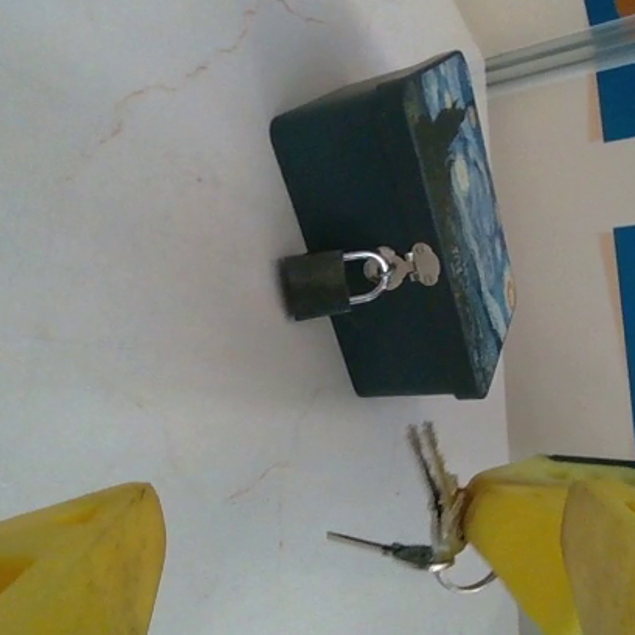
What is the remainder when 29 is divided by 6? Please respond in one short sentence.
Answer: The remainder is 5.
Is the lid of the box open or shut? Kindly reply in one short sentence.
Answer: The lid of the box is shut.
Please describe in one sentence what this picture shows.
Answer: A dark box with a painted, swirling blue lid rests on a pale, veined surface, fastened by a padlock, while yellow gripper fingers appear at the edge of the view with a bunch of keys at one of them.
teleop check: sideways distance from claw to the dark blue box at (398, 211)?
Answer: 19 mm right
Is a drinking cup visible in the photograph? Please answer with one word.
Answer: No
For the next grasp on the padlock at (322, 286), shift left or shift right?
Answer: Left
